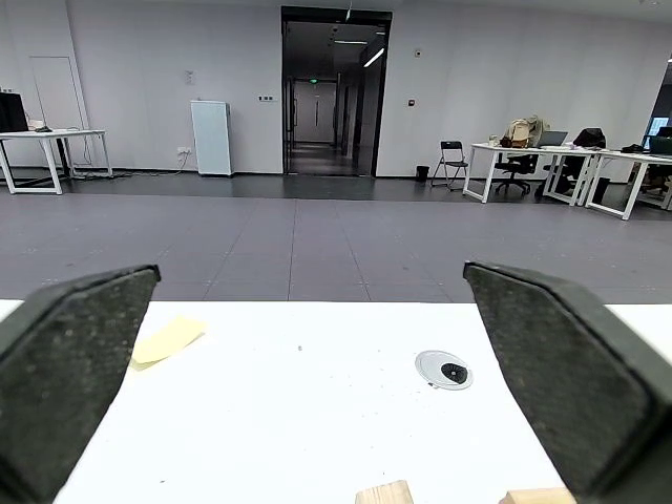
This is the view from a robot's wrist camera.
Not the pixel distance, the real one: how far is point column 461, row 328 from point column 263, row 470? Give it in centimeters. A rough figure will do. Best guess: 31 centimeters.
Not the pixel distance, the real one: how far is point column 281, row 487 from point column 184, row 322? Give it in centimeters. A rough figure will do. Best guess: 25 centimeters.
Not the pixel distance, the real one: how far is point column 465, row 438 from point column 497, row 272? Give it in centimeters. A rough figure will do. Best guess: 26 centimeters.
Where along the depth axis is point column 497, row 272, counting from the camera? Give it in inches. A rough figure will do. Depth: 3 inches.
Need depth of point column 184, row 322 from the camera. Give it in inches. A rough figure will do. The depth is 16 inches.
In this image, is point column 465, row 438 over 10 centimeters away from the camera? yes
